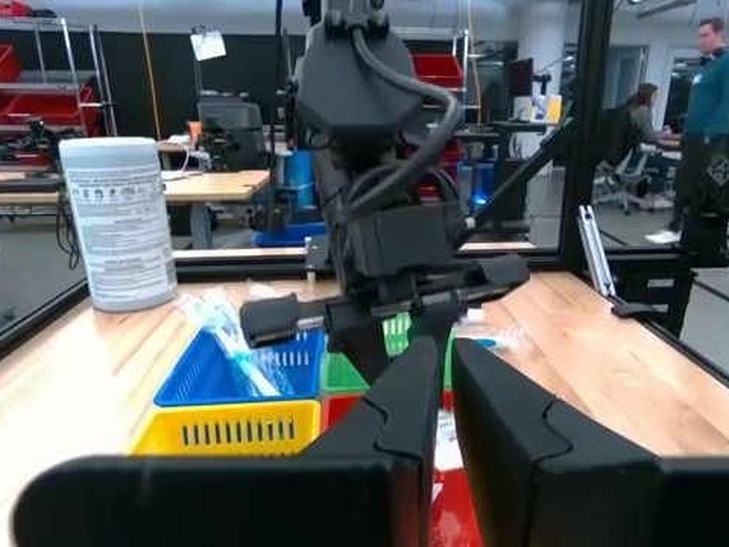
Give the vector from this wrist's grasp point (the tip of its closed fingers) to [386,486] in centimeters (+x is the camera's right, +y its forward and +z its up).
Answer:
(-1.7, -7.3, 0.5)

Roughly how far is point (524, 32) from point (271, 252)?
414.4cm

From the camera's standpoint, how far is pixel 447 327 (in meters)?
0.30

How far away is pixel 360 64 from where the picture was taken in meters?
0.26

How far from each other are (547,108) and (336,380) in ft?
11.54

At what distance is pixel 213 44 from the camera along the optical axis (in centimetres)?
404.8

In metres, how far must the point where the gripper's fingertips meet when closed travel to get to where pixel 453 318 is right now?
0.19

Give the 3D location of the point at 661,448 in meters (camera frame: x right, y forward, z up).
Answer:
(0.231, 0.362, -0.137)

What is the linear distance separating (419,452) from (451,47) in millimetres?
4509

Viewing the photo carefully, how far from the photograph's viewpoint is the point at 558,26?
13.426ft

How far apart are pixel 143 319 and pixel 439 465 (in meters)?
0.44

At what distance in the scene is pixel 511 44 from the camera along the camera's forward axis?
414.5 centimetres

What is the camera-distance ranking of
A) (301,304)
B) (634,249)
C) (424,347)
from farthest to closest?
(634,249), (301,304), (424,347)

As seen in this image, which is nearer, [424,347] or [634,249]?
[424,347]

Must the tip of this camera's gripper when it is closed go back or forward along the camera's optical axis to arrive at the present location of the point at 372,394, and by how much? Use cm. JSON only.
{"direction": "back", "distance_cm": 3.1}

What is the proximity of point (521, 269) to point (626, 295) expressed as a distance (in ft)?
1.83

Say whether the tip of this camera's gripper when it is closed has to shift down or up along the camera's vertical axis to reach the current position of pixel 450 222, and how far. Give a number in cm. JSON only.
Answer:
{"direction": "up", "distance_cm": 4.7}

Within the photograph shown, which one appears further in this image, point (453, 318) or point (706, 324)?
point (706, 324)

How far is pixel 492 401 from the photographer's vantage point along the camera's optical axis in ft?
0.24

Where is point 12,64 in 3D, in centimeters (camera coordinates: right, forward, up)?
(-258.2, 381.1, 153.8)

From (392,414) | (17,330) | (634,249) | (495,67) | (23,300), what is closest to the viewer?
(392,414)

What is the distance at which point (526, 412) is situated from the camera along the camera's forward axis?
0.07 metres

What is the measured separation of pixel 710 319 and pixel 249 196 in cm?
248.9

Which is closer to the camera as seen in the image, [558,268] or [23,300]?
[558,268]

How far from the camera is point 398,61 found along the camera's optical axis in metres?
0.26

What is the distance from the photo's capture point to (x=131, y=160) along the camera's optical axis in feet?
2.00

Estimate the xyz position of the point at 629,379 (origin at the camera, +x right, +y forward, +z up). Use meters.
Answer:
(0.260, 0.461, -0.104)
